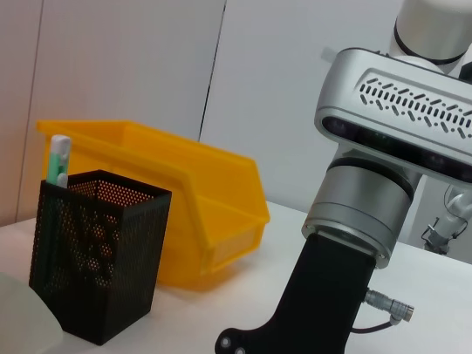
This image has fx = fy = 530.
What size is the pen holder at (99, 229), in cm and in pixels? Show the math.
Physical size ≈ 13.4 cm
Edge pixels: (80, 337), (109, 173)
Size in pixels = √((109 − 80)² + (337 − 173)²) = 167 px
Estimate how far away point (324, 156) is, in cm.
88.7
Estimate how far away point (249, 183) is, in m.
0.59
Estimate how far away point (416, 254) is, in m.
0.80
